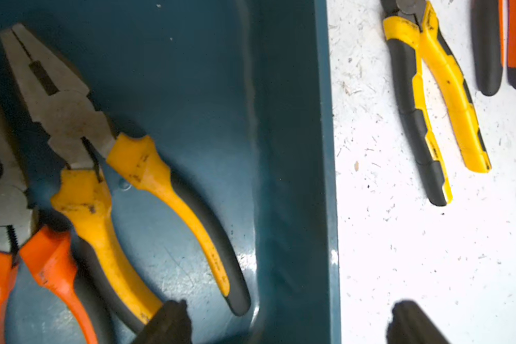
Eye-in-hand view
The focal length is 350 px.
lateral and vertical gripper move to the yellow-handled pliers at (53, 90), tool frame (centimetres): left 9.9 and up 3.4
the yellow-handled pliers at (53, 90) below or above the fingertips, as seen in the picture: above
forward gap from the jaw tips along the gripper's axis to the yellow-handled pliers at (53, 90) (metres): 0.073
